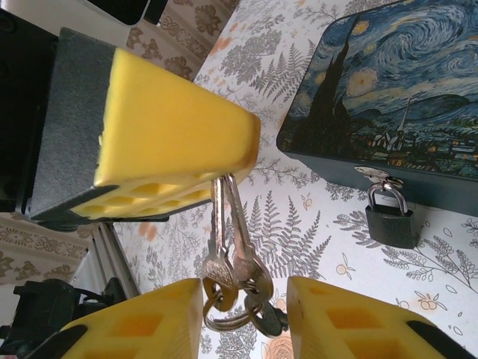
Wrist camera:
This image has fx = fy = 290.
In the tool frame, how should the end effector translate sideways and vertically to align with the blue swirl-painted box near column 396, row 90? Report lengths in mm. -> 97 right; 46 up
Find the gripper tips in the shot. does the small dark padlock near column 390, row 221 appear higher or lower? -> higher
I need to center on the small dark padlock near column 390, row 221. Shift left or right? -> right
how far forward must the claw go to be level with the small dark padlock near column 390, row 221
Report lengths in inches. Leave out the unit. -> 3.9
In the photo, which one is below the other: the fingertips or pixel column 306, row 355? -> pixel column 306, row 355
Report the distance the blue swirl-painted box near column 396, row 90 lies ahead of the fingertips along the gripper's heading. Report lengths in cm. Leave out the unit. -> 11.8
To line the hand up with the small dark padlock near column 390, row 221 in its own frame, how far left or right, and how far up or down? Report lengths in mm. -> 103 right; 39 down
